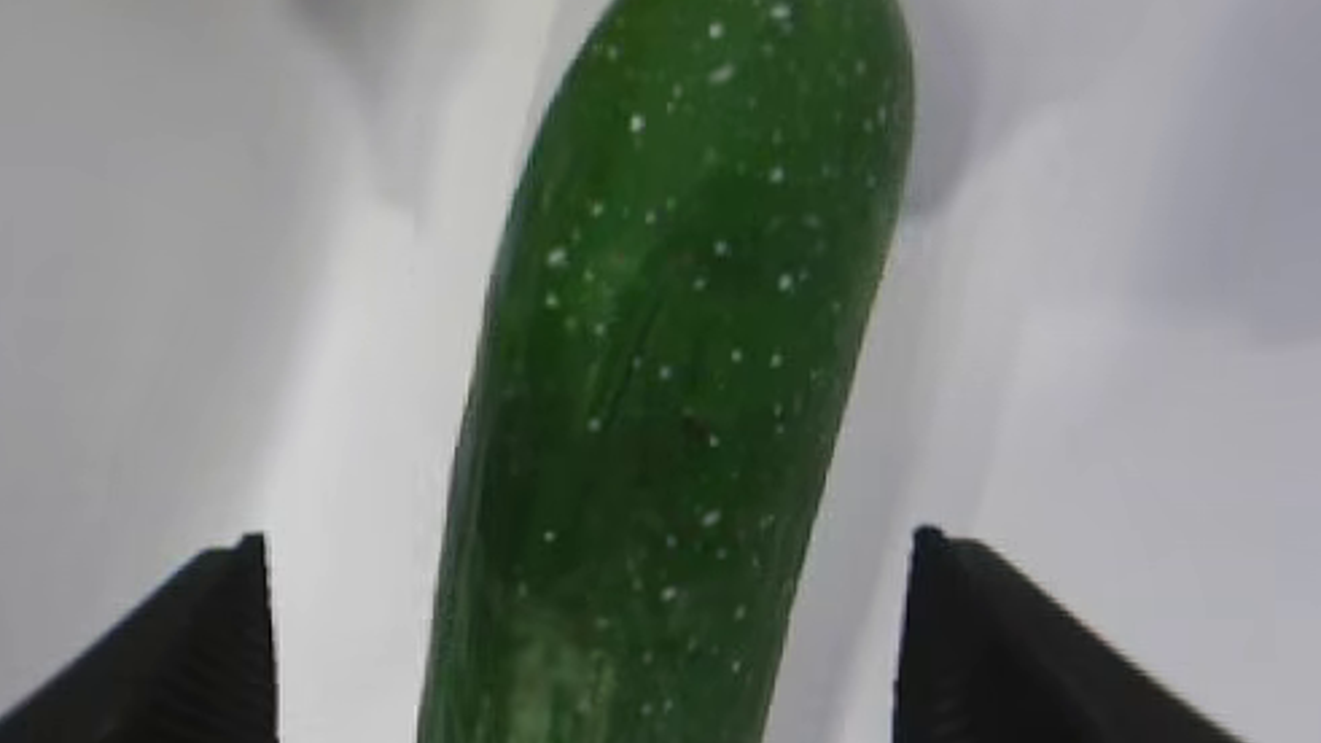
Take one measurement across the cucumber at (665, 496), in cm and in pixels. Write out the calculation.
True size ≈ 4.2 cm
Edge pixels: (457, 444), (812, 534)
Size in pixels = √((812 − 457)² + (534 − 444)²) = 366 px
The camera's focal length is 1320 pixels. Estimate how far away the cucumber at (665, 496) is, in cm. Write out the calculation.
Depth = focal length × true size / size in pixels = 1320 × 4.2 / 366 = 15.1 cm
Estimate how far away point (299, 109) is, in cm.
17.8
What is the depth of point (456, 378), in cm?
18.5
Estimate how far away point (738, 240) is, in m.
0.139
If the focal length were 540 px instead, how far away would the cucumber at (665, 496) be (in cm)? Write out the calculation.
Depth = focal length × true size / size in pixels = 540 × 4.2 / 366 = 6.2 cm
